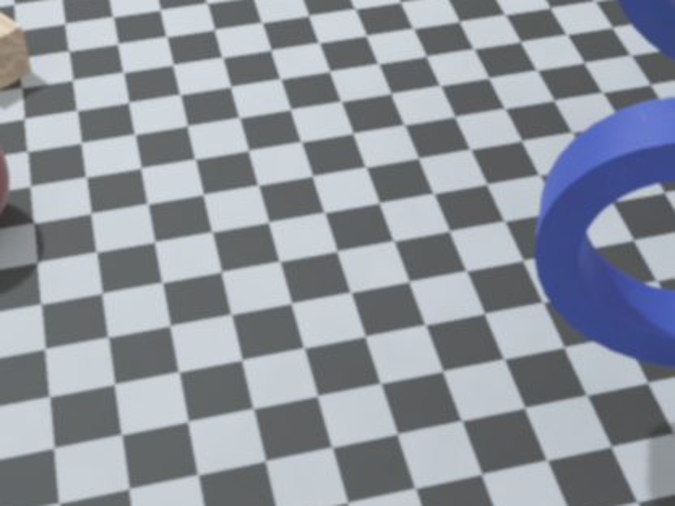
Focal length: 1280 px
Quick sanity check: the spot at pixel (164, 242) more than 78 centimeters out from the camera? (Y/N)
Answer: N
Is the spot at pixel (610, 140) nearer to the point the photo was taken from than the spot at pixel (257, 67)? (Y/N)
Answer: Y
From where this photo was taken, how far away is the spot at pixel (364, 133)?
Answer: 62.8 centimeters
